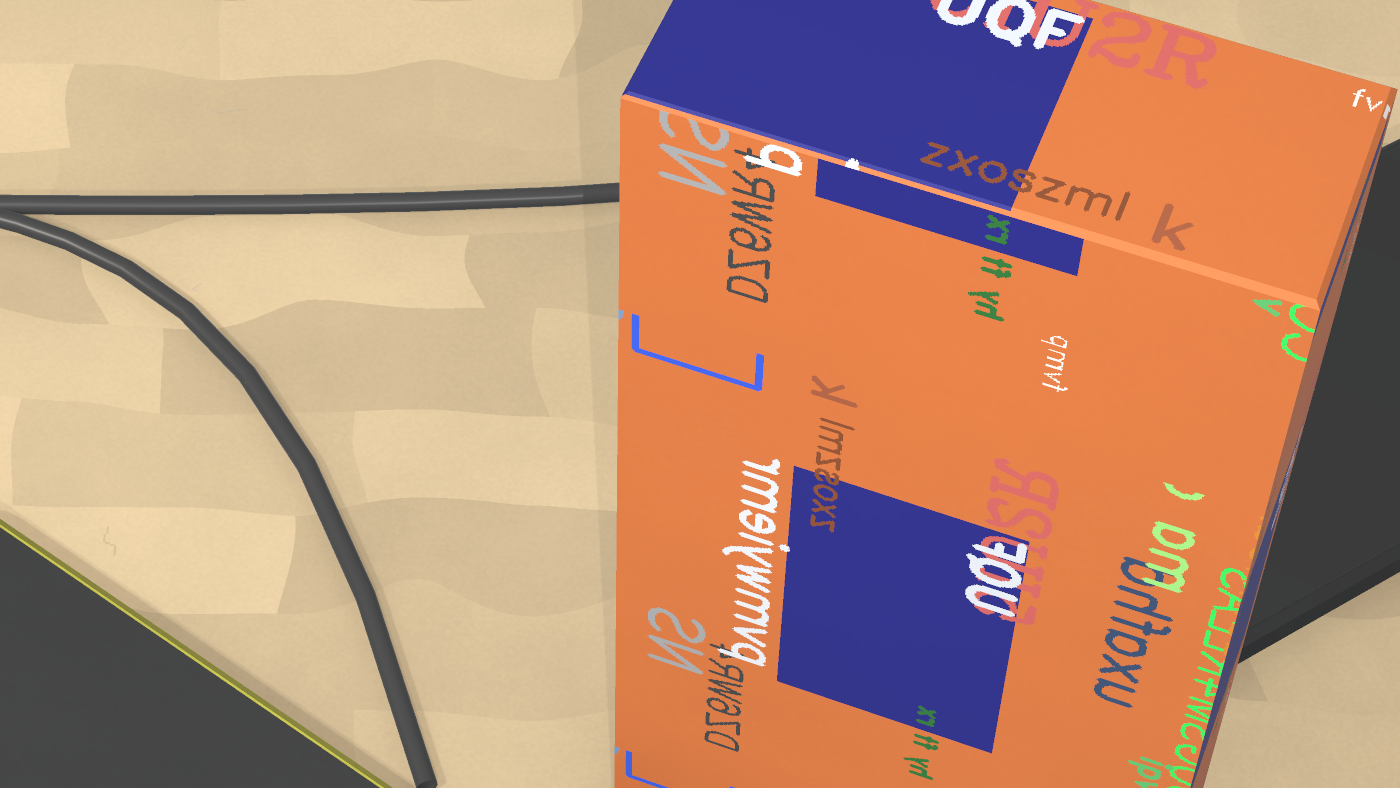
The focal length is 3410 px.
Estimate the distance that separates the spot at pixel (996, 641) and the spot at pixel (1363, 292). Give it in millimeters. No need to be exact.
Around 173 millimetres.

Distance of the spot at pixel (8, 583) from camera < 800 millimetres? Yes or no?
yes

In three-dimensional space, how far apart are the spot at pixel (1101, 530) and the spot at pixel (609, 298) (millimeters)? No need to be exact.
About 194 millimetres.

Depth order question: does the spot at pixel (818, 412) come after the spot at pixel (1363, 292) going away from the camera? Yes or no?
no

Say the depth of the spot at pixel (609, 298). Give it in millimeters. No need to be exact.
About 621 millimetres from the camera.

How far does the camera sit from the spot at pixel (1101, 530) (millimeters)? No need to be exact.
The spot at pixel (1101, 530) sits about 443 millimetres away.

